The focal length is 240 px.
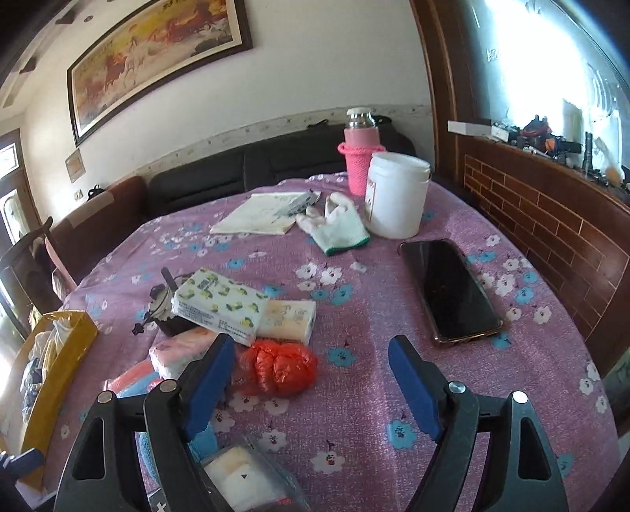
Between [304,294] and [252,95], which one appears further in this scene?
[252,95]

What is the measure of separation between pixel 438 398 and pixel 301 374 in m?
0.116

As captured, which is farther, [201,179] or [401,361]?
[201,179]

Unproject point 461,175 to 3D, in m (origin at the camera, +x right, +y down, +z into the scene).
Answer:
(0.822, -0.530, 1.062)

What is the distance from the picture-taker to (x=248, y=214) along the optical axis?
1.625 feet

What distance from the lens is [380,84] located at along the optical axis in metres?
1.224

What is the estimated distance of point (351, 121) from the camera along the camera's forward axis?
39.8 centimetres

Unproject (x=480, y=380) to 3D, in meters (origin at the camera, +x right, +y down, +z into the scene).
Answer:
(0.135, 0.086, 0.144)

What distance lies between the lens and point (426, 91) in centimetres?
121.4

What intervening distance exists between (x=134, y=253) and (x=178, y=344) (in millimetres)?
476

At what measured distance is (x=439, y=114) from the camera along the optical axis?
1087 mm

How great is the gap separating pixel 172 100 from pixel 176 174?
0.620 m

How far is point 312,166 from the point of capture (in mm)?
1351

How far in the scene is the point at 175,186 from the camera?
141.4 centimetres

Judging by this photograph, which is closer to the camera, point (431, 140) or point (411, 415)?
point (411, 415)

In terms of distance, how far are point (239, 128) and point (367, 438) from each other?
1.777 meters

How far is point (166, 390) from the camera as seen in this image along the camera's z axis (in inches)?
2.58

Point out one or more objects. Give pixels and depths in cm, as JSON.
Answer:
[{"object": "lemon-print tissue pack", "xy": [219, 305], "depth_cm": 17.9}, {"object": "cream tissue pack", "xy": [289, 319], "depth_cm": 21.6}, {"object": "black phone", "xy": [451, 292], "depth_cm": 21.8}, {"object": "white knit glove", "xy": [335, 229], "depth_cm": 32.4}, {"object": "white plastic tub", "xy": [398, 195], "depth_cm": 28.1}, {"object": "red bag", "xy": [282, 370], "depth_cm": 16.2}]
